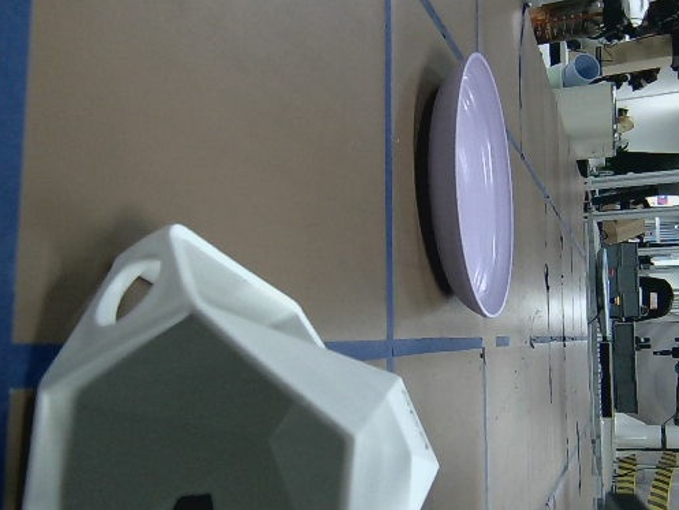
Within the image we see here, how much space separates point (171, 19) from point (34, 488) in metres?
0.135

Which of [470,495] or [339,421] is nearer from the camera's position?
[339,421]

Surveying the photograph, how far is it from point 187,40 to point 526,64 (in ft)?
2.559

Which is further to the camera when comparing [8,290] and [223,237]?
[223,237]

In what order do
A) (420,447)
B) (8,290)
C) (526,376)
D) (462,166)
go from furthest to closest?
(526,376) > (462,166) > (420,447) > (8,290)

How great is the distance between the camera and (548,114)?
112.4 centimetres

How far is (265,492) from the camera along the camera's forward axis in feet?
0.384

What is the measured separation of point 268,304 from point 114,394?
0.242 feet

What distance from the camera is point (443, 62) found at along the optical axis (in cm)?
48.3

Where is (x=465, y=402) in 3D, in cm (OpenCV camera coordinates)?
(10.0, 11.7, 49.5)

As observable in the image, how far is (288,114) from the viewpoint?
10.18 inches

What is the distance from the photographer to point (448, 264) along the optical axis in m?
0.419

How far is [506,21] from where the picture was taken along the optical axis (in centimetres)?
74.5

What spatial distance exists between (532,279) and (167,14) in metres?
0.737

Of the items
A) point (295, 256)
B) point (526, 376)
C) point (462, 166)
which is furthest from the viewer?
point (526, 376)

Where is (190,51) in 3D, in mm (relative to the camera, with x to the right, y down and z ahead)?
(-47, -64, 203)

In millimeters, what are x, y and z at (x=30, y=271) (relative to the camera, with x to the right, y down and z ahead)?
(-70, 4, 145)

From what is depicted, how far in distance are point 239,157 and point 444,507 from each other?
312 millimetres

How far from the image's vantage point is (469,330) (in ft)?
1.704

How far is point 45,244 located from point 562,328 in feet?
3.795

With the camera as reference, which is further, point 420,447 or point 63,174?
point 420,447

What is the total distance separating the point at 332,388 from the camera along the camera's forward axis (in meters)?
0.134

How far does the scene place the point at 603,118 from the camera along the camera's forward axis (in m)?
1.536
